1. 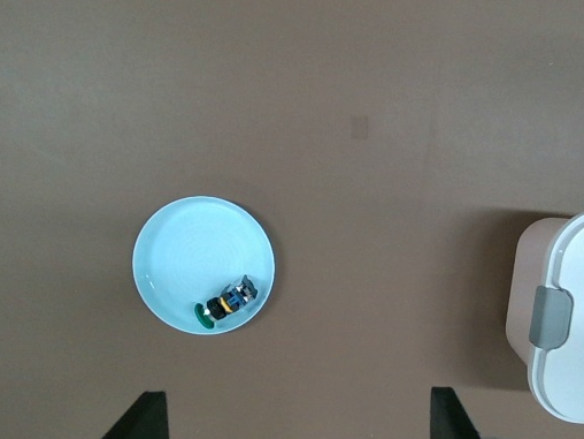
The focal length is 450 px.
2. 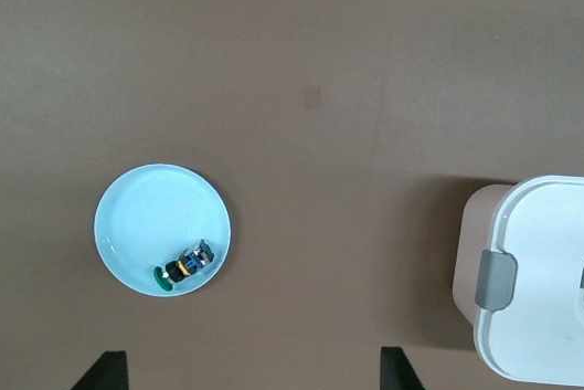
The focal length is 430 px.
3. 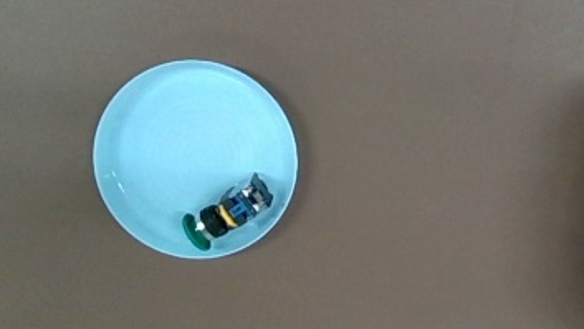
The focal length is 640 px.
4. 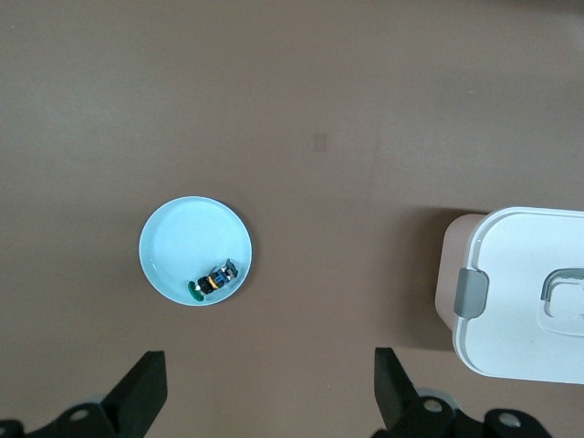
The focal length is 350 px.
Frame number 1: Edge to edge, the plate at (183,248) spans 18.7 centimeters.
